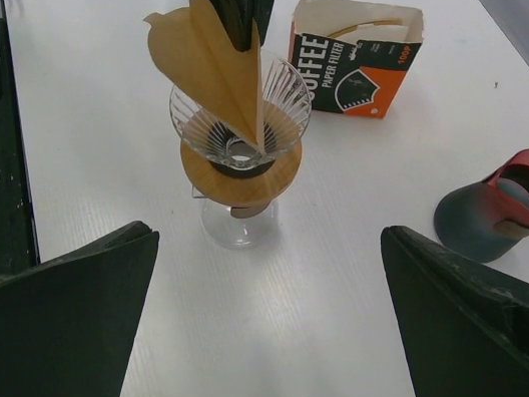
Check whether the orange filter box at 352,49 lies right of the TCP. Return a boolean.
true
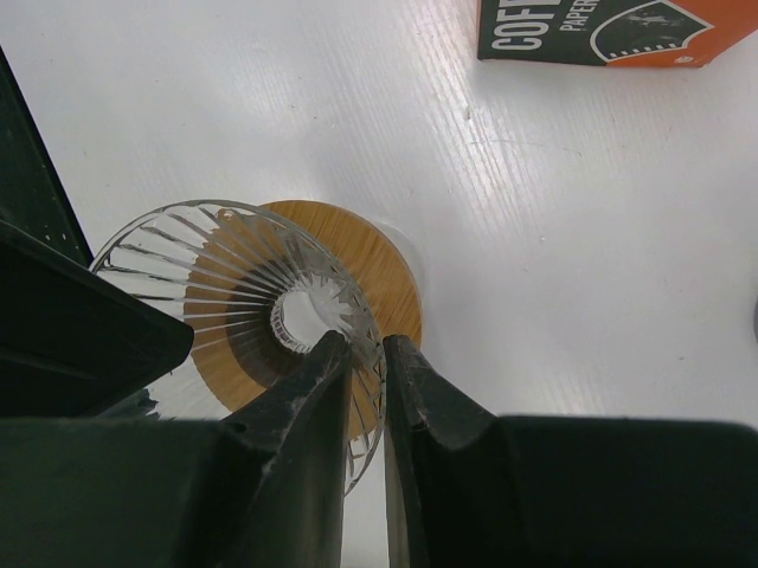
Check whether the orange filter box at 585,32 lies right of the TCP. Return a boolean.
true
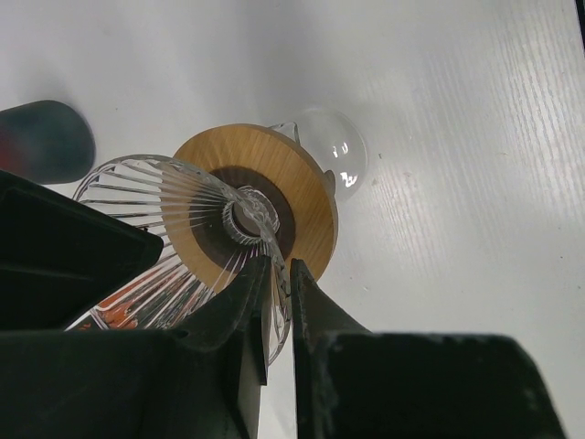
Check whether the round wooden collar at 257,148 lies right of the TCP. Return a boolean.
false
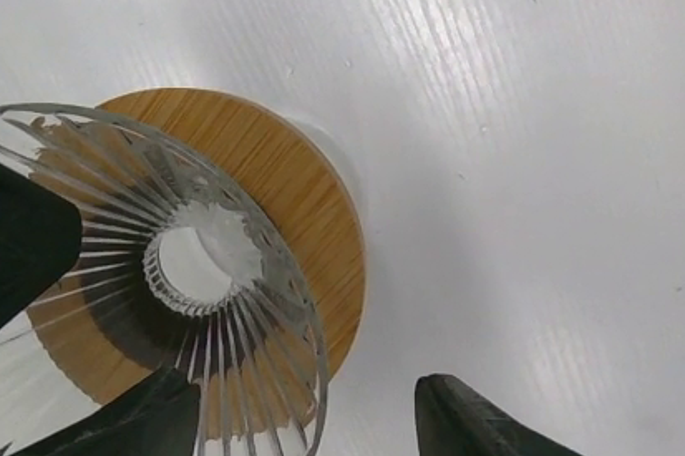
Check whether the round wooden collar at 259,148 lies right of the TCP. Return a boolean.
false
